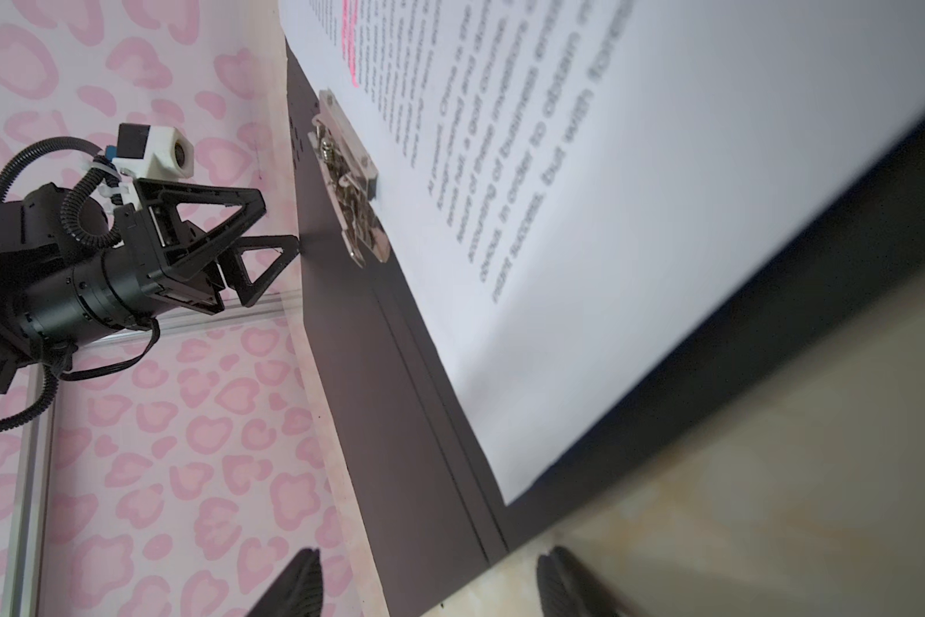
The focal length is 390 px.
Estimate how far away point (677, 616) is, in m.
0.068
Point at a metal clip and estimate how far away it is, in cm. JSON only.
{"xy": [347, 167], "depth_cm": 16.6}
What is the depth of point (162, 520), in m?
0.592
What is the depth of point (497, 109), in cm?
7.9
